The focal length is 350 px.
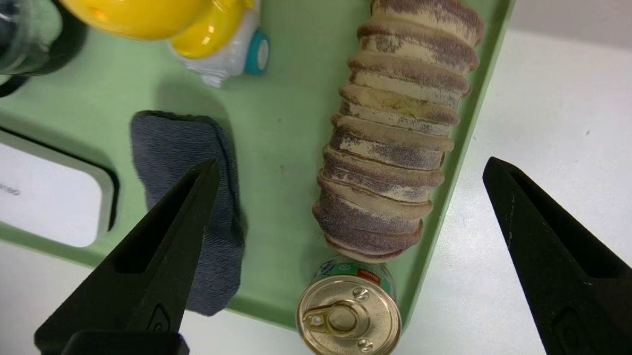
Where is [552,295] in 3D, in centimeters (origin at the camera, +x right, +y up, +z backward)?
(5.9, -3.0, -8.5)

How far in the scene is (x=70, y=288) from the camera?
29.4cm

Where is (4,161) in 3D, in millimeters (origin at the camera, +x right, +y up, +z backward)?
(-219, 11, -244)

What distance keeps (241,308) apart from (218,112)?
14.9cm

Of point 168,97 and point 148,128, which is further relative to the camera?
point 168,97

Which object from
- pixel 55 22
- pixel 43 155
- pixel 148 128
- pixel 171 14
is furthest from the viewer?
pixel 43 155

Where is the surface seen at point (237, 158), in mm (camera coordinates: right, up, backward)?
(-56, 14, -248)

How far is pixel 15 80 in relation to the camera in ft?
0.817

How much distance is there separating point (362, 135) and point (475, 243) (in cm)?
11.6

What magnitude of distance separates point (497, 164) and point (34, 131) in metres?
0.323

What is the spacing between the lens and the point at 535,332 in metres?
0.232

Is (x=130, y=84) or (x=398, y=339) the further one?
(x=130, y=84)

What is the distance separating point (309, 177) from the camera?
0.240 metres

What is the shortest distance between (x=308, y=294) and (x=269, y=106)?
0.413 ft

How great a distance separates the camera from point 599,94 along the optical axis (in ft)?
0.652

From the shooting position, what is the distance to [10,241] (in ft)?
0.944

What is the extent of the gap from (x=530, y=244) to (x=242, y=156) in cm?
19.2

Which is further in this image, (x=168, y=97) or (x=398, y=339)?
(x=168, y=97)

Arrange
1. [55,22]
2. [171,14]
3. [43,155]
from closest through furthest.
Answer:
[171,14]
[55,22]
[43,155]

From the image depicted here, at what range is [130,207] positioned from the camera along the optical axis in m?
0.268

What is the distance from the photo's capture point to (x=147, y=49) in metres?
0.245

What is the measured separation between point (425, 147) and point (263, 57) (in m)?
0.111

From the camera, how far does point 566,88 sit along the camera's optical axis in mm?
202
